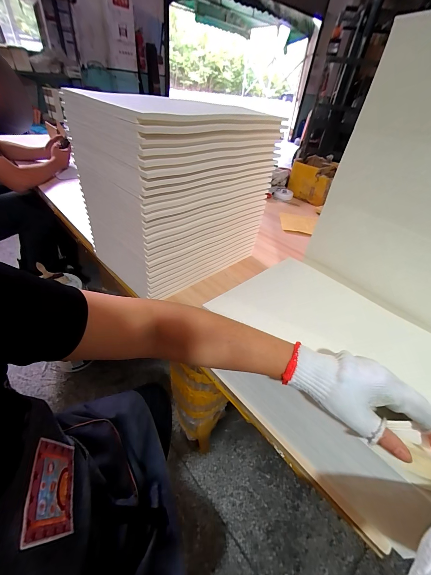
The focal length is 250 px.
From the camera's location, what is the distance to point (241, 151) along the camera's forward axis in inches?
19.83

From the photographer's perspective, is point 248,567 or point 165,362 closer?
point 248,567

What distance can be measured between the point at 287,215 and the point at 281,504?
1144mm

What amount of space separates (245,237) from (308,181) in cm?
69.0

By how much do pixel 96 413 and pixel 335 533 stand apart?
99.8 cm

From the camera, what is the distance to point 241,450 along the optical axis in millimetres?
1098

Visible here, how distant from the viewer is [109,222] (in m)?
0.556

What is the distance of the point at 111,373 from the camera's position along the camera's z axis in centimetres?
131.8

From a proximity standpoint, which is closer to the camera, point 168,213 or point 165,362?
point 168,213

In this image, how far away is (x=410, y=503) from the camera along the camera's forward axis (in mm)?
255

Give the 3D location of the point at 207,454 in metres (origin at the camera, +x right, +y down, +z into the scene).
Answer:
(-0.036, 0.722, 1.077)

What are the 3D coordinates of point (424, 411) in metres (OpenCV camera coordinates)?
(0.198, 0.117, 0.236)

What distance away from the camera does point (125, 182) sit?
425 mm

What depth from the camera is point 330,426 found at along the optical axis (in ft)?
0.992

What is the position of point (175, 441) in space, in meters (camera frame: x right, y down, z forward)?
(-0.175, 0.675, 1.090)

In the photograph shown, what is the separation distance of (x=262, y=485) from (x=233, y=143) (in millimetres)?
1207

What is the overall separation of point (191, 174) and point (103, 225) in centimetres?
27.4

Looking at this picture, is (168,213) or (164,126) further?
(168,213)

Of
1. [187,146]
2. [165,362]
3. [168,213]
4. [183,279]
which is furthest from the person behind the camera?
[165,362]

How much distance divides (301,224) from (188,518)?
1.185 meters

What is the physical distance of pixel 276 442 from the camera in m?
0.387

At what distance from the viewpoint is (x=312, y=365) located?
0.285 meters

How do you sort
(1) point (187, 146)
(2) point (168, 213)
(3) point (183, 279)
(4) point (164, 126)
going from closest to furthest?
1. (4) point (164, 126)
2. (1) point (187, 146)
3. (2) point (168, 213)
4. (3) point (183, 279)
